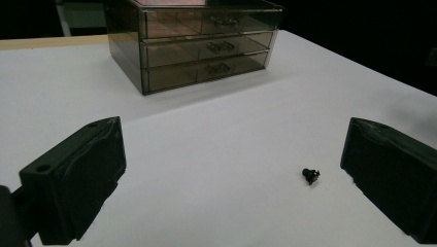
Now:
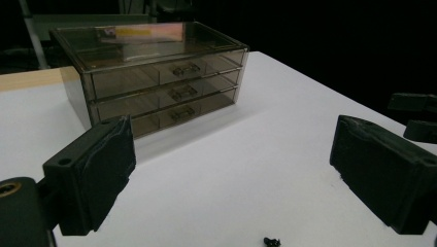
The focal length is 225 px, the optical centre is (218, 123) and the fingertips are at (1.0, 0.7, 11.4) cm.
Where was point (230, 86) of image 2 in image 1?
[263, 49]
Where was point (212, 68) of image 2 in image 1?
[249, 25]
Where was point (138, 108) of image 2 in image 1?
[180, 56]
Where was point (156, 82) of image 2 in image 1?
[198, 31]
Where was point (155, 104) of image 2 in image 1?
[195, 54]
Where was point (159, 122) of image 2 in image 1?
[197, 75]
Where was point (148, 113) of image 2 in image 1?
[189, 64]
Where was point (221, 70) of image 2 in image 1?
[257, 29]
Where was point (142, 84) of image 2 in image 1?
[187, 31]
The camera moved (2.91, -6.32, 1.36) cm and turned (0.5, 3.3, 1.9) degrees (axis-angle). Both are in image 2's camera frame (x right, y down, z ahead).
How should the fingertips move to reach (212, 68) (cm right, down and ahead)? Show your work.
In image 1: (249, 25)
Lens distortion: small
With the camera's turn undone = (249, 25) rotated by (-0.5, -3.3, -1.9) degrees = (233, 27)
Parallax in y = 27 - 68 = -41 px
Pixels from centre = 27 - 123 = -96 px
Depth = (focal length * move down - pixels from centre * move ahead) / parallax = (225 * (-6.32) - (-96) * 1.36) / (-41) = (-1422 - (-130.56)) / (-41) = -1291.44 / (-41) = 31.5 cm
Right of the camera = (x - centre x) * depth / focal length = (212 - 218) * 31.5 / 225 = -0.8 cm
Down from the camera = (y - centre y) * depth / focal length = (68 - 123) * 31.5 / 225 = -7.7 cm
Offset = (right, down, depth) - fingertips = (-0.8, -7.7, 31.5) - (1.0, 0.7, 11.4) = (-1.8, -8.4, 20.1) cm
Between the fingers? no
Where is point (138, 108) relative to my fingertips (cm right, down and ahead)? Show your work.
In image 1: (180, 56)
Lens distortion: small
With the camera's turn undone = (180, 56) rotated by (-0.5, -3.3, -1.9) degrees = (164, 59)
Parallax in y = 59 - 108 = -49 px
Pixels from centre = 59 - 123 = -64 px
Depth = (focal length * move down - pixels from centre * move ahead) / parallax = (225 * (-6.32) - (-64) * 1.36) / (-49) = (-1422 - (-87.04)) / (-49) = -1334.96 / (-49) = 27.2 cm
Right of the camera = (x - centre x) * depth / focal length = (138 - 218) * 27.2 / 225 = -9.7 cm
Down from the camera = (y - centre y) * depth / focal length = (108 - 123) * 27.2 / 225 = -1.8 cm
Offset = (right, down, depth) - fingertips = (-9.7, -1.8, 27.2) - (1.0, 0.7, 11.4) = (-10.7, -2.5, 15.8) cm
Between the fingers? no
